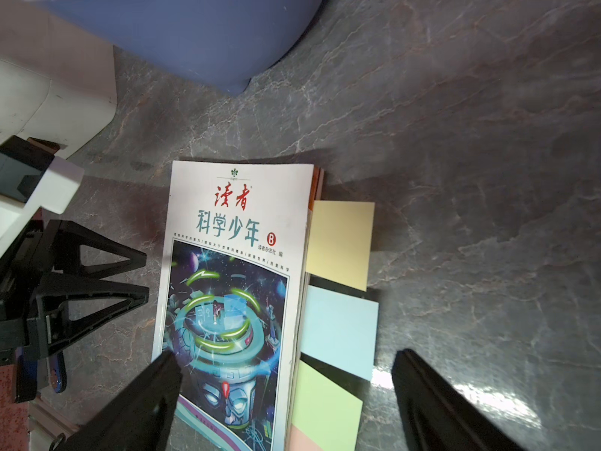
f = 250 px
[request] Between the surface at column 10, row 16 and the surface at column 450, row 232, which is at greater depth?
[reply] surface at column 10, row 16
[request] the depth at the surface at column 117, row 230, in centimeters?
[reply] 35.2
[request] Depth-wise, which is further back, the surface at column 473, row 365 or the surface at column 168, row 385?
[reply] surface at column 473, row 365
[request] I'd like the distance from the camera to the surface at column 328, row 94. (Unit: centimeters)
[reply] 21.0
